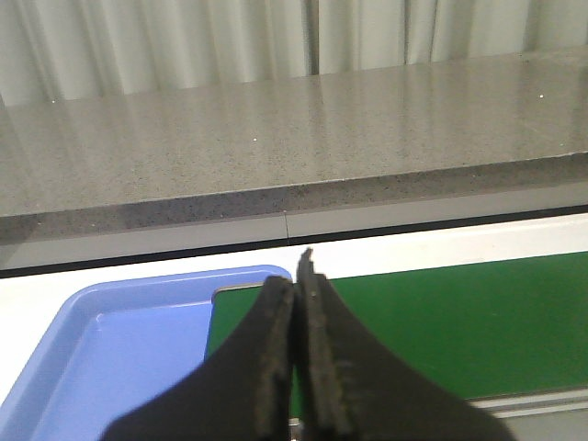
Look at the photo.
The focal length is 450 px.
Checking: how far is the point at 338,144 from my camera right now? Tell me briefly.
Roughly 28.1 in from the viewpoint.
Estimate the distance from the camera to the point at 30,402. Tell me briefly.
Looks like 16.3 in.
What is the distance between the camera and the point at 86,291? Tell me briefly.
Estimated at 20.8 in.
How far from the camera would you say the point at 197,359 is? Tell me briefly.
Depth: 18.4 in.
